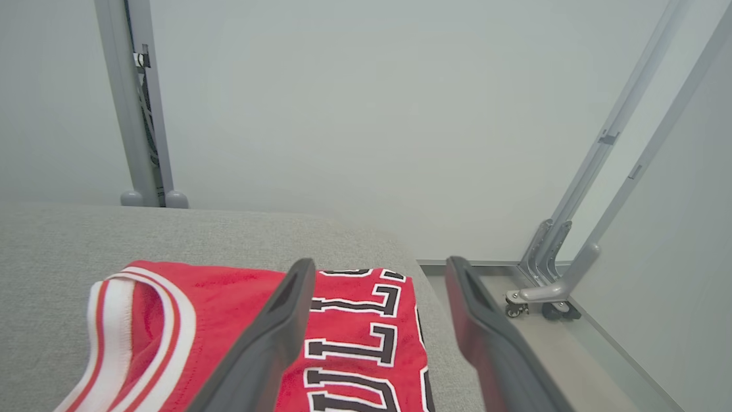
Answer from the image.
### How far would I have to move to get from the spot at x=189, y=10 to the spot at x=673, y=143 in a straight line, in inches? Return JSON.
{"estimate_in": 37.5}

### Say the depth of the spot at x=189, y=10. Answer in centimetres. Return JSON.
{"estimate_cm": 54.9}

